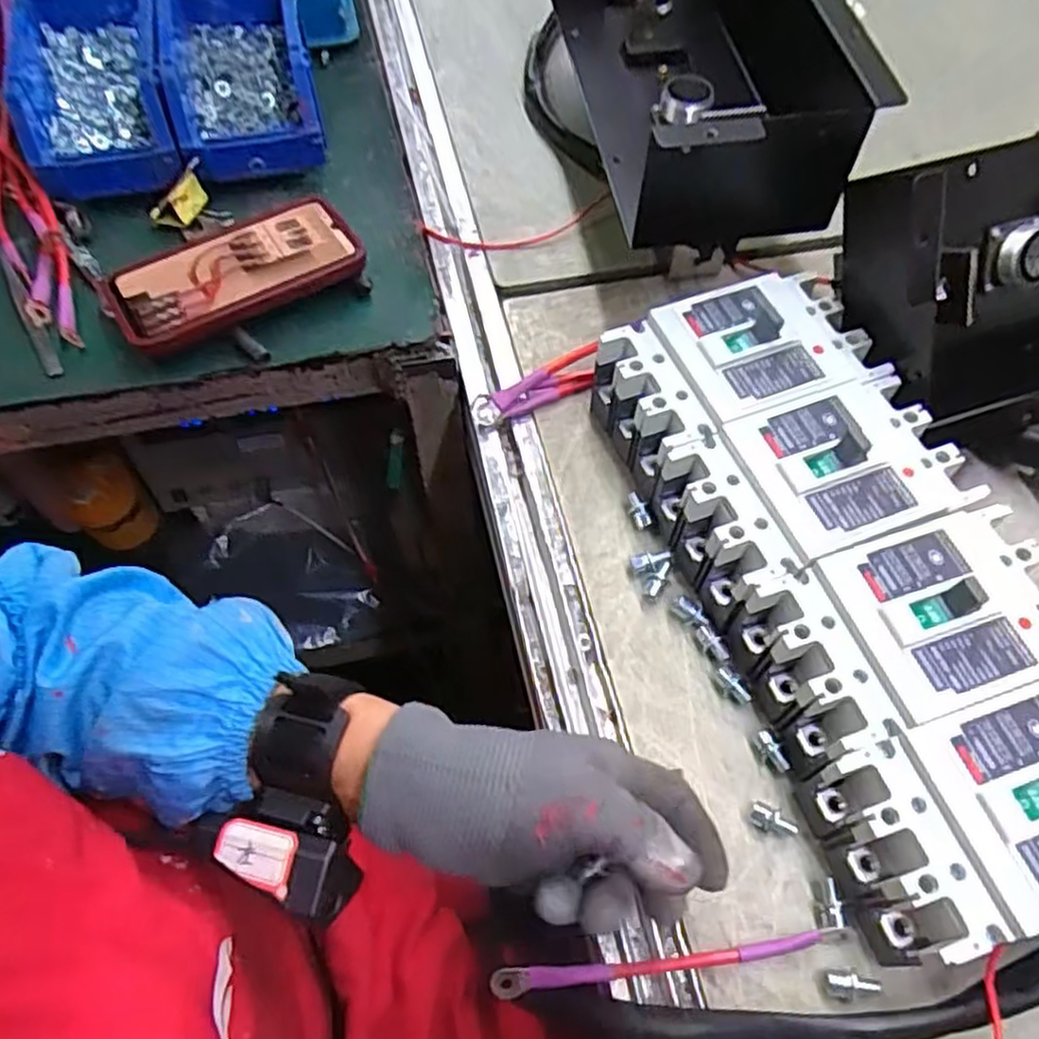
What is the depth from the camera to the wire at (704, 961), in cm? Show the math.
Opposite edges: (489, 981), (847, 936)
Physical span across the view ≈ 17.5 cm
Span in pixels = sqrt((847 - 489)^2 + (981 - 936)^2) = 361 px
Focal length ≈ 750 px
Distance = focal length * physical span / span in pixels = 750 * 17.5 / 361 = 36.4 cm
